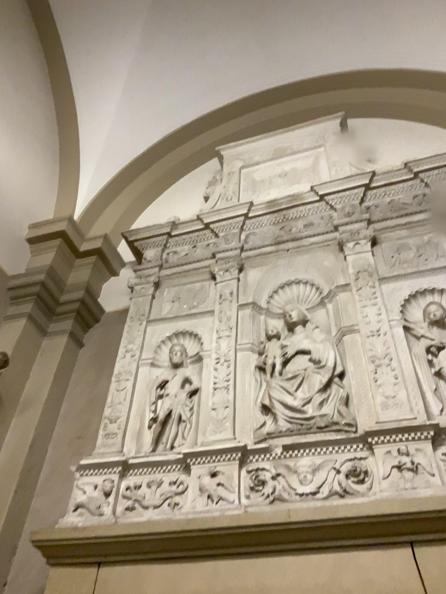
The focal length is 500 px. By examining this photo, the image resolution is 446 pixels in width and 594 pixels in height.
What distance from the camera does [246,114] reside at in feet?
14.7

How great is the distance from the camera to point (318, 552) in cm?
178

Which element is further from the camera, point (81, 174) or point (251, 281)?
point (81, 174)

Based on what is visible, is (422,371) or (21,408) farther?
(21,408)

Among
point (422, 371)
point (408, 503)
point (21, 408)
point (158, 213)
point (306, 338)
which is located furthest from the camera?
point (158, 213)

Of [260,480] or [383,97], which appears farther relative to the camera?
[383,97]

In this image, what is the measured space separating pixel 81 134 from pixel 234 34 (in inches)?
61.2

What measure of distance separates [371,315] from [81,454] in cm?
168

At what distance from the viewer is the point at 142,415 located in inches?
101

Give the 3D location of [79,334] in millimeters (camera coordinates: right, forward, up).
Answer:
(-957, 3299, -254)

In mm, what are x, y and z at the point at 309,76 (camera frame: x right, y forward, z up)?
(724, 4254, 1867)

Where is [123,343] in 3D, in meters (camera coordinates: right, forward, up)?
(-0.59, 2.90, -0.28)

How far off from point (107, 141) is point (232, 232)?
159 cm

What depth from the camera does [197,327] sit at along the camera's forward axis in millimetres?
2875

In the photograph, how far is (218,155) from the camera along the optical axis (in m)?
4.10

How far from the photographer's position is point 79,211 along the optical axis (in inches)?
156

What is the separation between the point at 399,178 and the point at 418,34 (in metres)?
1.39

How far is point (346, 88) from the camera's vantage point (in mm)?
4160

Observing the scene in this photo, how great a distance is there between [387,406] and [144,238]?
83.7 inches

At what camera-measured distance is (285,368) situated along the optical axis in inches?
96.4

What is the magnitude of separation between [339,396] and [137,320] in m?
1.34

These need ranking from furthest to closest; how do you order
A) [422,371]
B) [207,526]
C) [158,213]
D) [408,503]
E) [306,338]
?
[158,213]
[306,338]
[422,371]
[207,526]
[408,503]

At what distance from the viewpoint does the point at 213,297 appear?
119 inches
